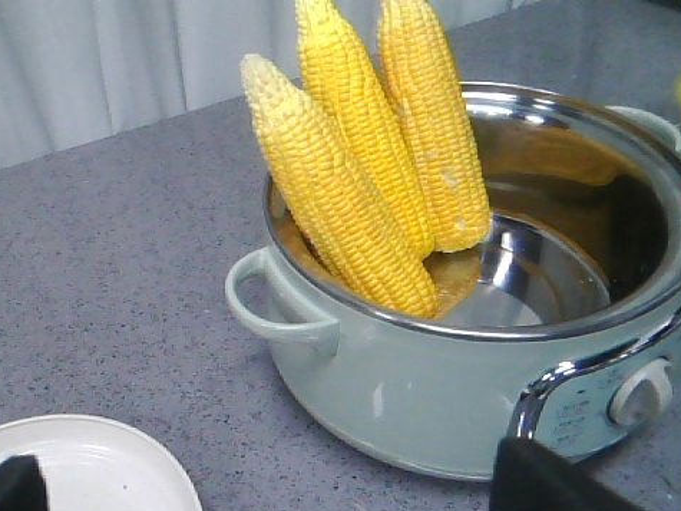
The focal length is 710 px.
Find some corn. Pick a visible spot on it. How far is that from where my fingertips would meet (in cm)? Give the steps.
Where the fingertips would meet: pixel (273, 490), depth ≈ 12.0 cm
Corn: pixel (339, 208), depth ≈ 38.2 cm
Ahead = object depth − fingertip depth = 38.2 − 12.0 = 26.2 cm
Right of the fingertips ≈ 3.6 cm
Down from the fingertips ≈ -8.6 cm
Total distance = √(ahead² + right² + down²) = √(26.2² + 3.6² + (-8.6)²) = 27.8 cm
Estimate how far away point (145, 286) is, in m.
0.566
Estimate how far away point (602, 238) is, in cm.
44.6
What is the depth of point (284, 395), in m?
0.476
